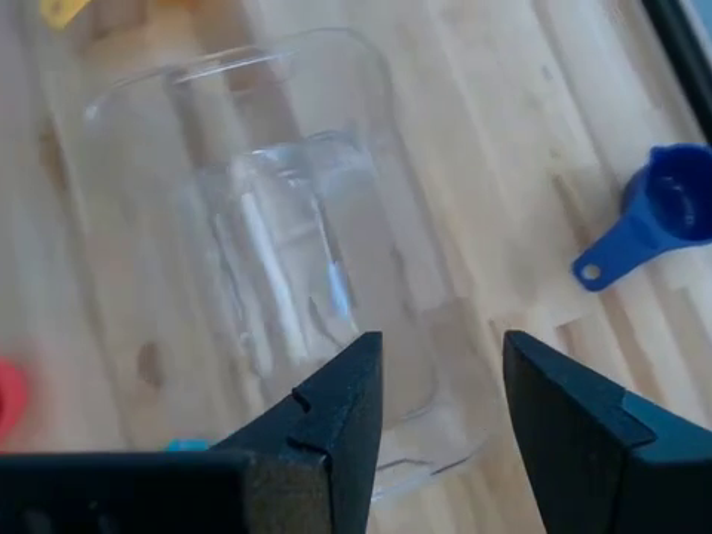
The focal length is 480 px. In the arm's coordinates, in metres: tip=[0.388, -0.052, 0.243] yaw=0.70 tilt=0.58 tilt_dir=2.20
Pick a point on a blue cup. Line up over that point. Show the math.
Blue cup: at (683, 198)
Going straight down, the gripper lands at: (403, 366)
Error right in the image ≈ 0.223 m
Error up in the image ≈ 0.133 m
Image right, in the arm's axes = (cos(yaw), sin(yaw)) = (cos(0.70), sin(0.70)) = (0.765, 0.644)
Image up, in the arm's axes = (-sin(yaw), cos(yaw)) = (-0.644, 0.765)
Move = error right × image right + error up × image up = 0.223 × (0.765, 0.644) + 0.133 × (-0.644, 0.765) = (0.085, 0.245) m
New position = tip + move = (0.388, -0.052) + (0.085, 0.245) = (0.473, 0.193) m
Distance to move = √(0.085² + 0.245²) = 0.259 m
Lined up already (within 0.02 m)? 0.259 ≥ 0.02, so no
